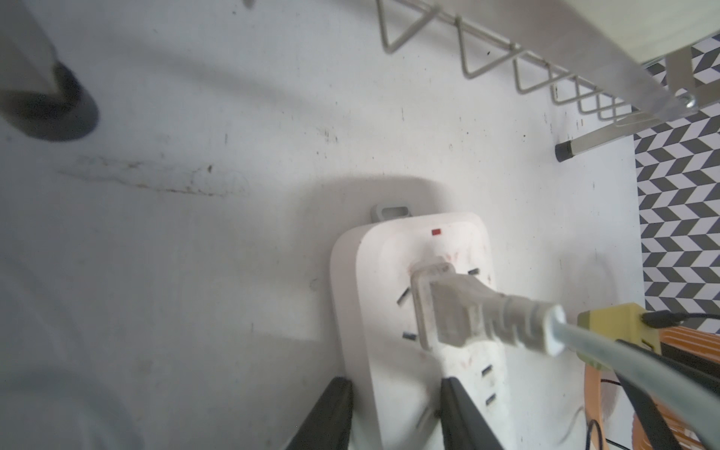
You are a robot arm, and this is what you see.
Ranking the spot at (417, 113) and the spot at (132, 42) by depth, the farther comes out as the spot at (417, 113).
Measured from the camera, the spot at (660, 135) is 0.475 meters away.
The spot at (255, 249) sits 0.092 meters from the camera.
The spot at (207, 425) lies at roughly 0.083 meters from the camera.
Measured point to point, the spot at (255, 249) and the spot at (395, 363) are 0.067 meters apart.
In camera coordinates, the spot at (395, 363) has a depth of 0.099 meters.
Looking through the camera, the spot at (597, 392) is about 0.253 meters away.
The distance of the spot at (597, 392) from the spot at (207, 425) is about 0.342 meters.
